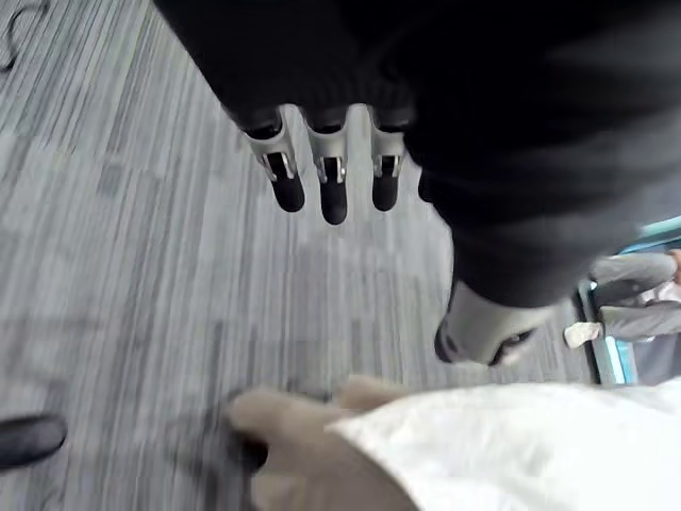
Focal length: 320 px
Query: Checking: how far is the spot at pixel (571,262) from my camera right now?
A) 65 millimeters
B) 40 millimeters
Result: A)
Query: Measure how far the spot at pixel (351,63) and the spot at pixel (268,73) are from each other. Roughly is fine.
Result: 18 millimeters
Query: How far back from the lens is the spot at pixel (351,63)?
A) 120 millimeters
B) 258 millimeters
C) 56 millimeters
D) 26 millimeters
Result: C)
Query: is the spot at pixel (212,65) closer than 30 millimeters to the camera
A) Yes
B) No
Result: B)
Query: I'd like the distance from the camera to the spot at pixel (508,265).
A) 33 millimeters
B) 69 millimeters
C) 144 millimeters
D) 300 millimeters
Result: B)
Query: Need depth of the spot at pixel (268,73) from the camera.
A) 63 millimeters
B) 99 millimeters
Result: A)
